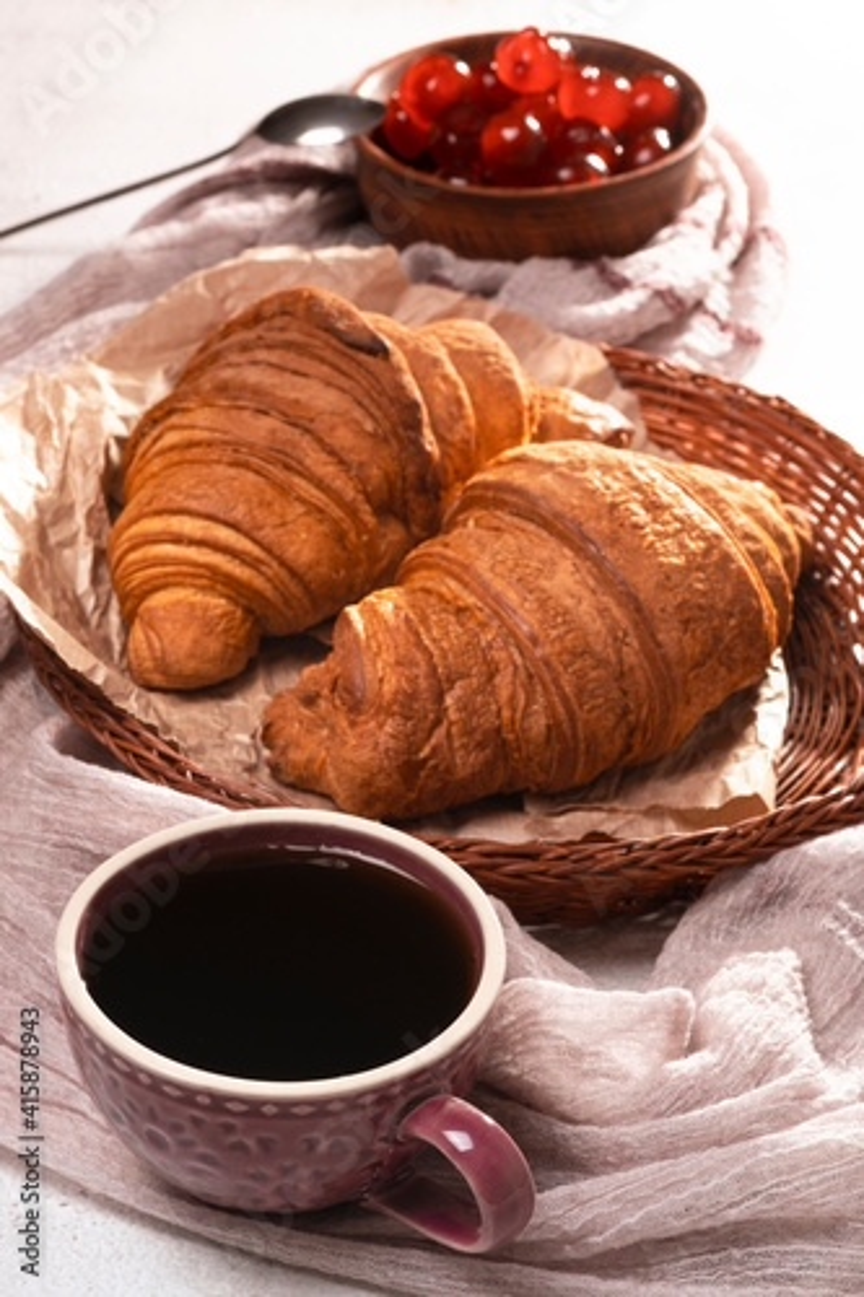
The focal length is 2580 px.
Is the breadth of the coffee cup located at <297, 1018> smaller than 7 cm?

No.

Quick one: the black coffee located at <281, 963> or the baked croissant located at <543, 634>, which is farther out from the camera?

It's the baked croissant.

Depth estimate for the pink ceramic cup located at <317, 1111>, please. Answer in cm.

The pink ceramic cup located at <317, 1111> sits about 49.1 cm away.

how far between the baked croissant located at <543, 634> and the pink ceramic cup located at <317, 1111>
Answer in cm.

I'd say 19.9 cm.

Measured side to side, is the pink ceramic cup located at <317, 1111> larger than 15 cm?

No.

